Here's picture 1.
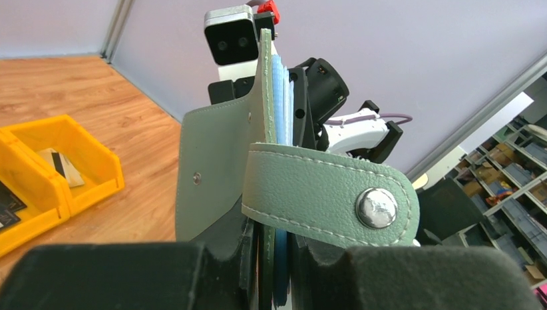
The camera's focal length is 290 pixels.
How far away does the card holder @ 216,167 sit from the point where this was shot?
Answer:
6.1 inches
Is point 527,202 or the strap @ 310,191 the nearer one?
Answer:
the strap @ 310,191
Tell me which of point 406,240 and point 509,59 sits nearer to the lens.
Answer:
point 406,240
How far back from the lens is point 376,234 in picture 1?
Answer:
3.2 inches
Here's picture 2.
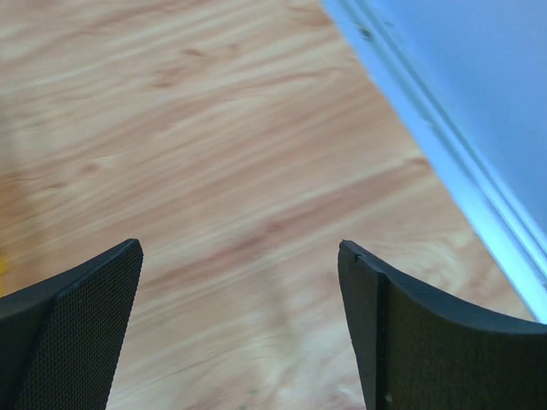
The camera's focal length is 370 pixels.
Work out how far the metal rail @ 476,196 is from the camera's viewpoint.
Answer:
12.9 inches
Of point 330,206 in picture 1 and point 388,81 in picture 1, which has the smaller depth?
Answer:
point 330,206 in picture 1
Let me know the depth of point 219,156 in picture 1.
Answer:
6.1 inches
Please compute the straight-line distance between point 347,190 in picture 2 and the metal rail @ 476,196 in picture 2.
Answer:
4.7 inches
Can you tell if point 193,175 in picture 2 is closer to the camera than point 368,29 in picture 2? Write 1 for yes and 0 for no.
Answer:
1
